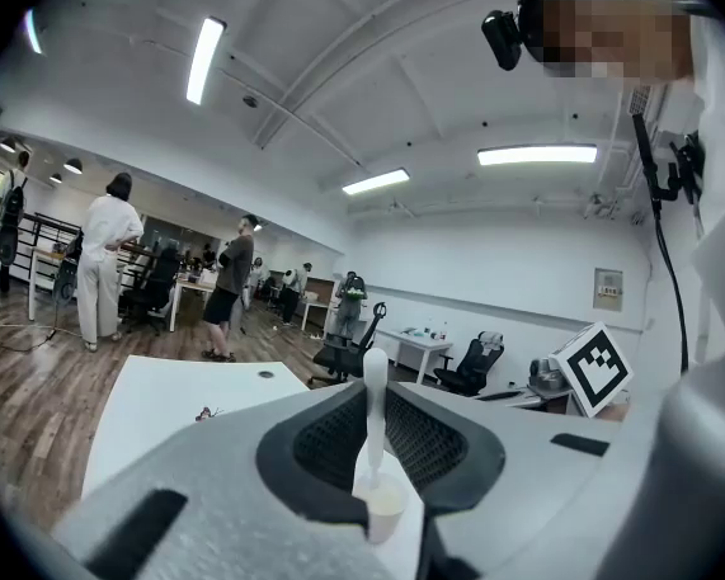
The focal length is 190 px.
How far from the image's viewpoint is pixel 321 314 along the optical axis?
5.132 metres

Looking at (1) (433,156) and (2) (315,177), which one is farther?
(2) (315,177)

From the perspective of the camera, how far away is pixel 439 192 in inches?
119.93

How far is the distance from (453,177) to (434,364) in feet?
10.079

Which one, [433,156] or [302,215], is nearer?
[433,156]

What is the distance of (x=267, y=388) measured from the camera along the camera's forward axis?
0.558 meters

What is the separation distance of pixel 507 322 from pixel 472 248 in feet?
4.342

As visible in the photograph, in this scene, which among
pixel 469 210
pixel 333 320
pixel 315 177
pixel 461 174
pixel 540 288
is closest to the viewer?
pixel 540 288

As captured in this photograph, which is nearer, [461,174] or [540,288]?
[540,288]

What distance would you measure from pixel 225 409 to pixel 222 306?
5.889 feet

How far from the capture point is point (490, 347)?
2.165m

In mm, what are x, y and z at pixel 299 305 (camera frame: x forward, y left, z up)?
(5441, 1846, -442)

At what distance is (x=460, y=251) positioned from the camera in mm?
2995

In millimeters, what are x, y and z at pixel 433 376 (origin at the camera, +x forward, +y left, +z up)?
(2896, -1169, -1444)

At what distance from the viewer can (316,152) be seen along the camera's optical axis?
3026 mm

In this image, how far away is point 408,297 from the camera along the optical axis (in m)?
3.540

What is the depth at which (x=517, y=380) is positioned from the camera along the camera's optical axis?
6.862 feet

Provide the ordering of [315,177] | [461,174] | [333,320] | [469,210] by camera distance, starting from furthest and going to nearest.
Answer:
[333,320]
[315,177]
[469,210]
[461,174]

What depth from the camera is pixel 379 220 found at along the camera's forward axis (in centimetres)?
438.7

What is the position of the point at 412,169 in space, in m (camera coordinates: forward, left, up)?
(2.797, -0.798, 2.004)

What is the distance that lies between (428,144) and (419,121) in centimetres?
36.4

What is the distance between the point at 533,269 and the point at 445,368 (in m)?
1.948

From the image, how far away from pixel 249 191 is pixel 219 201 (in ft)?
1.897
